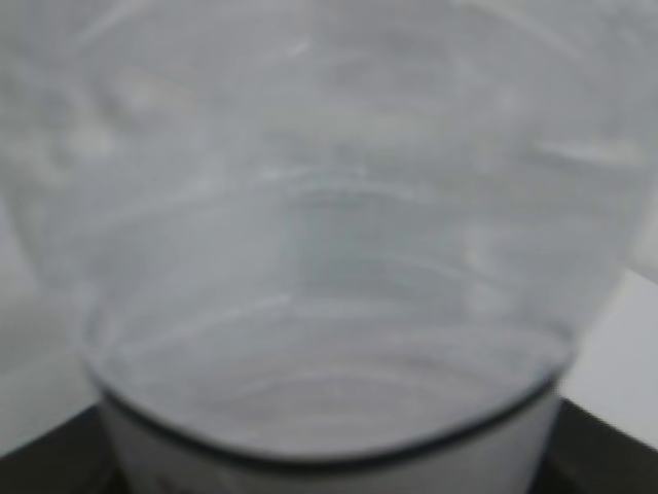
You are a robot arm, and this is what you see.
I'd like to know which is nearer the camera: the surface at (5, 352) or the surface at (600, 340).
surface at (5, 352)
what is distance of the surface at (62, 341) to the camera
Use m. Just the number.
0.275
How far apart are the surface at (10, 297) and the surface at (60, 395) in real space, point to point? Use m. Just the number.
0.082
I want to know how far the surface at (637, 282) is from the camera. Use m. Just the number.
0.386
